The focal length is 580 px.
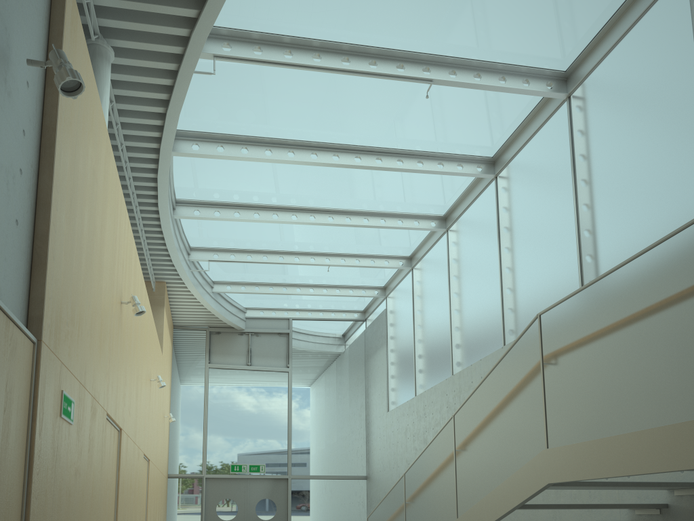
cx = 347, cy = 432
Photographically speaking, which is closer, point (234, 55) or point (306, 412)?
point (234, 55)

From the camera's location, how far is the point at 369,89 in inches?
259

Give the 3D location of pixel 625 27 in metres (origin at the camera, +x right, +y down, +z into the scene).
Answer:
(2.75, -4.01, 5.70)

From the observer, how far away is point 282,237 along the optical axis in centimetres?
1024

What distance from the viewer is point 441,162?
8058 mm

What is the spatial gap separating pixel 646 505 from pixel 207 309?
32.8ft

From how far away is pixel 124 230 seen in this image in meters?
5.38

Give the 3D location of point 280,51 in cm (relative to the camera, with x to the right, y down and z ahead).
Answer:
(-66, -383, 579)

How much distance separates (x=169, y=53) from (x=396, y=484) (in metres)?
5.12

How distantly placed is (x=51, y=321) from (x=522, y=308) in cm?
598

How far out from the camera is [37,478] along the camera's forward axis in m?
2.79

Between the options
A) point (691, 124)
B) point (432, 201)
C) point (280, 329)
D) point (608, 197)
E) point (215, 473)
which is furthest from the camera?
point (280, 329)

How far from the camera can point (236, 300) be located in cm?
1349

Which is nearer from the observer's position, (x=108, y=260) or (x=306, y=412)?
(x=108, y=260)

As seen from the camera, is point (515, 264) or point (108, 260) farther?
point (515, 264)

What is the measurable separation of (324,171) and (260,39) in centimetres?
258

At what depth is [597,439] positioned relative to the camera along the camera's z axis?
356 cm

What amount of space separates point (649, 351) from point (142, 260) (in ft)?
28.5

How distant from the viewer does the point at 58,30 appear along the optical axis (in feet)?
9.97

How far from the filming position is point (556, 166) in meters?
6.80

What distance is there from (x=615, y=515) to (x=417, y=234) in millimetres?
6703

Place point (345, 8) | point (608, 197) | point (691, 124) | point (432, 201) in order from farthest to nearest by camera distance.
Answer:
1. point (432, 201)
2. point (608, 197)
3. point (345, 8)
4. point (691, 124)

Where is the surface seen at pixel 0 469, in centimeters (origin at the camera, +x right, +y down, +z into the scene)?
(-142, 15, 236)
